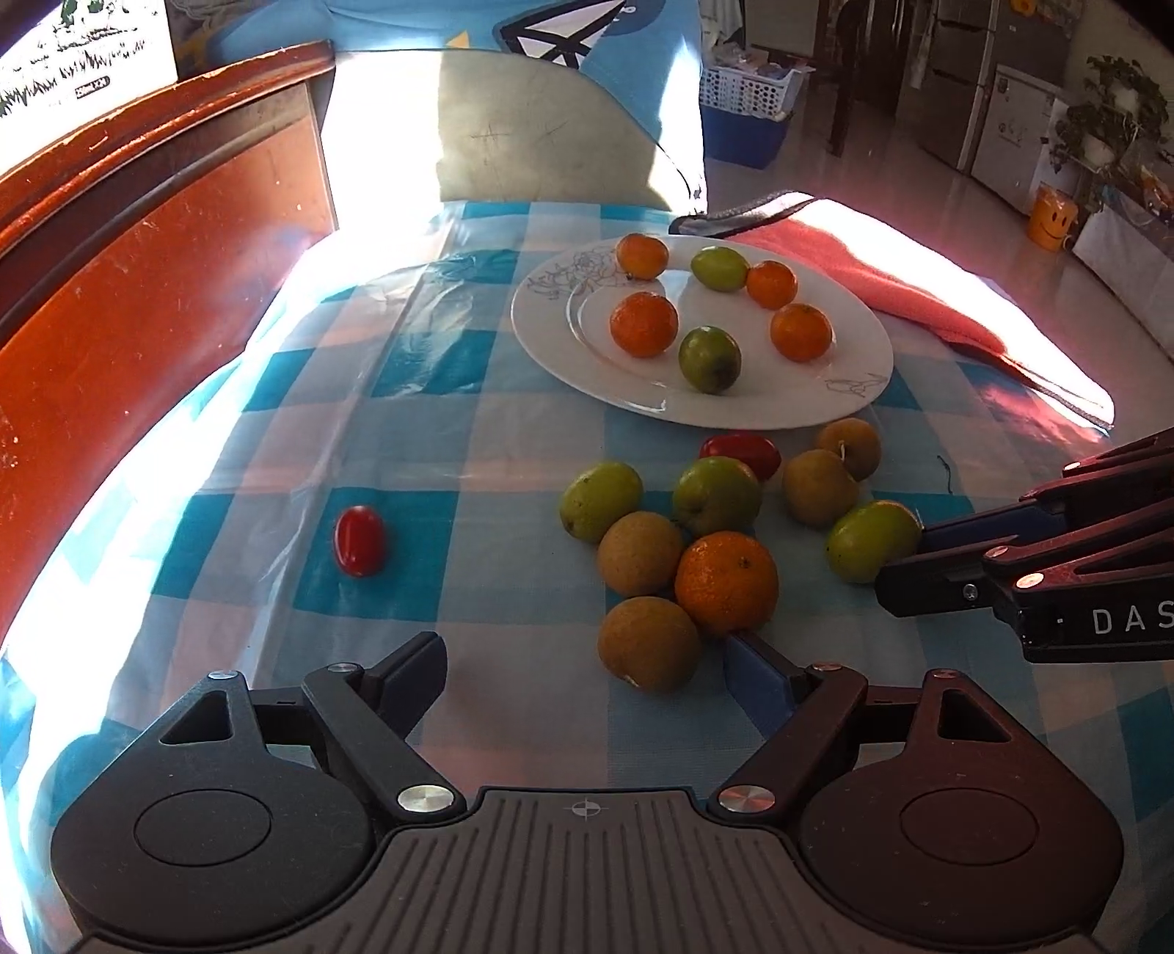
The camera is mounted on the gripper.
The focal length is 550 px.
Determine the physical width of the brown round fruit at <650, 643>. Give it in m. 0.030 meters.
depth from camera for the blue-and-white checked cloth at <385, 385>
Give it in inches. 9.9 inches.
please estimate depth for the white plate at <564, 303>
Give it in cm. 28.4 centimeters.
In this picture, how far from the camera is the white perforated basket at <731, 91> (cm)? 128.9 centimeters.
